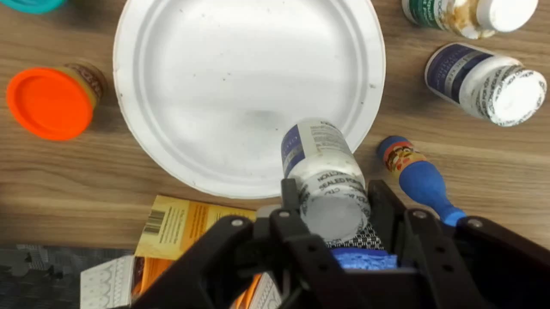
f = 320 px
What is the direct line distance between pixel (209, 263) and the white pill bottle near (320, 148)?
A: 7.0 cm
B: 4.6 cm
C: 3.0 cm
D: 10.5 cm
D
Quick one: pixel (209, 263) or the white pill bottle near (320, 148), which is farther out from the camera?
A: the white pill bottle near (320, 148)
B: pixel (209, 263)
A
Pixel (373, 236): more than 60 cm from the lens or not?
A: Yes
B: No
B
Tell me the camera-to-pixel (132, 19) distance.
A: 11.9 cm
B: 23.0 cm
B
